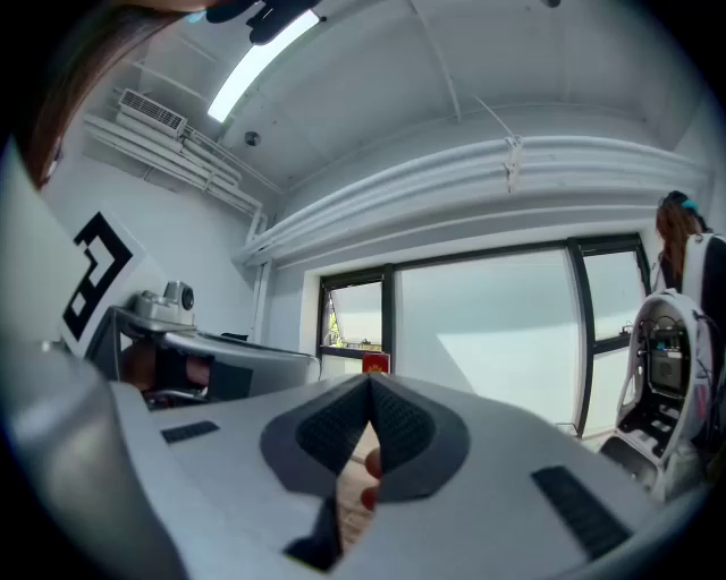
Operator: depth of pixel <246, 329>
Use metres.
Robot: 1.995 m
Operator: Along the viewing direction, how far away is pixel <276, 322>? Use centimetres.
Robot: 203.4 cm
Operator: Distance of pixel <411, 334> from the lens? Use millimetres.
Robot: 1522 mm
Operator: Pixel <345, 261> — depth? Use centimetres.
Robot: 164.4 cm
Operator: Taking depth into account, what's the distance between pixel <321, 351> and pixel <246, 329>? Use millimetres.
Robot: 1113 mm
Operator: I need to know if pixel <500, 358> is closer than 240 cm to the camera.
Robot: Yes
